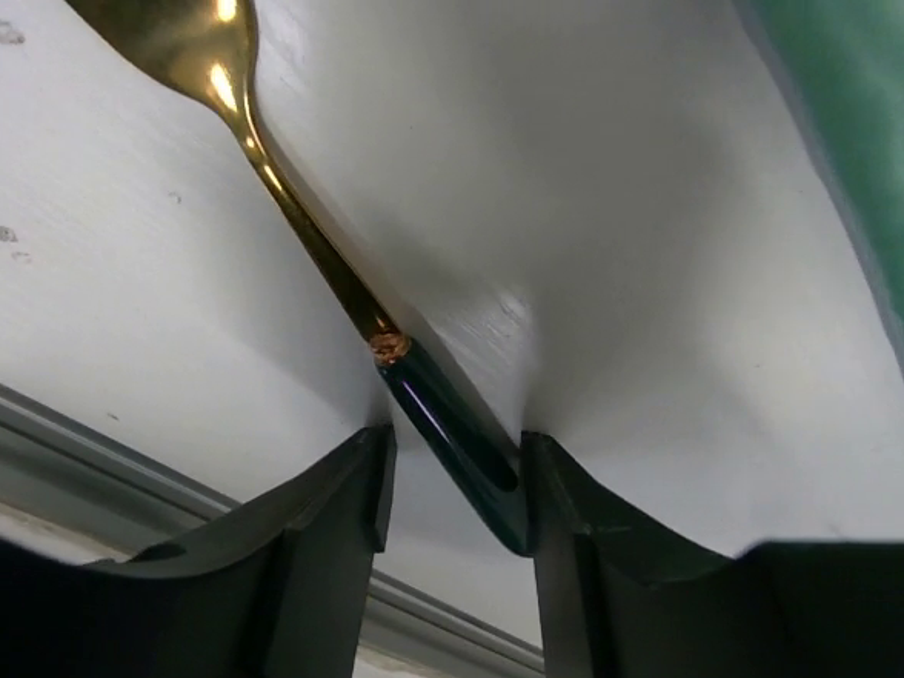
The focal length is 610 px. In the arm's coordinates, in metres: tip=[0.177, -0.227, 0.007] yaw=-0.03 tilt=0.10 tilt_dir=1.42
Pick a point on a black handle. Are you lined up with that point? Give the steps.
Black handle: pixel (481, 469)
Spot straight below the gripper: (452, 442)
Error right in the image ≈ 0.008 m
Error up in the image ≈ -0.002 m
Image right, in the arm's axes = (cos(yaw), sin(yaw)) = (cos(-0.03), sin(-0.03)) = (1.000, -0.030)
Image up, in the arm's axes = (-sin(yaw), cos(yaw)) = (0.030, 1.000)
Move = error right × image right + error up × image up = 0.008 × (1.000, -0.030) + (-0.002) × (0.030, 1.000) = (0.008, -0.002) m
Target = tip + move = (0.177, -0.227) + (0.008, -0.002) = (0.185, -0.229) m
Distance to move = √(0.008² + (-0.002)²) = 0.008 m
Lined up (within 0.02 m)? 0.008 < 0.02, so yes
